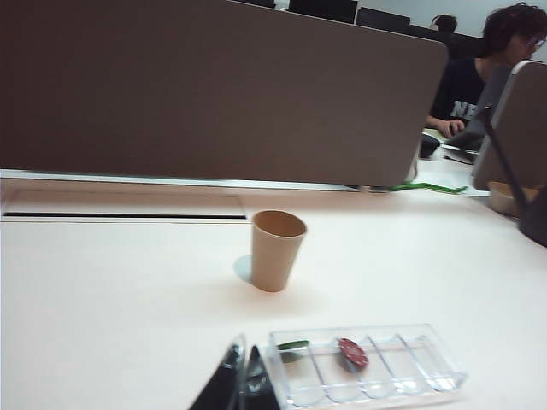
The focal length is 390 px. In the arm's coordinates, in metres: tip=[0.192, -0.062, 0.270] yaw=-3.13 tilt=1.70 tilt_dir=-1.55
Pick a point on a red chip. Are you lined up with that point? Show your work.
Red chip: at (352, 350)
Going straight down, the gripper lands: below the image
Error right in the image ≈ 0.115 m
Error up in the image ≈ 0.272 m
Image right, in the arm's axes = (cos(yaw), sin(yaw)) = (cos(-3.13), sin(-3.13)) = (-1.000, -0.012)
Image up, in the arm's axes = (-sin(yaw), cos(yaw)) = (0.012, -1.000)
Move = error right · image right + error up · image up = 0.115 · (-1.000, -0.012) + 0.272 · (0.012, -1.000) = (-0.112, -0.273) m
New position = tip + move = (0.192, -0.062) + (-0.112, -0.273) = (0.080, -0.335) m
Distance to move = √((-0.112)² + (-0.273)²) = 0.295 m
Lined up (within 0.02 m)? 0.295 ≥ 0.02, so no
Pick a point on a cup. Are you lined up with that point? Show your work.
Cup: at (270, 272)
Going straight down, the gripper lands: below the image
Error right in the image ≈ 0.016 m
Error up in the image ≈ 0.356 m
Image right, in the arm's axes = (cos(yaw), sin(yaw)) = (cos(-3.13), sin(-3.13)) = (-1.000, -0.012)
Image up, in the arm's axes = (-sin(yaw), cos(yaw)) = (0.012, -1.000)
Move = error right · image right + error up · image up = 0.016 · (-1.000, -0.012) + 0.356 · (0.012, -1.000) = (-0.012, -0.356) m
New position = tip + move = (0.192, -0.062) + (-0.012, -0.356) = (0.180, -0.418) m
Distance to move = √((-0.012)² + (-0.356)²) = 0.356 m
Lined up (within 0.02 m)? 0.356 ≥ 0.02, so no
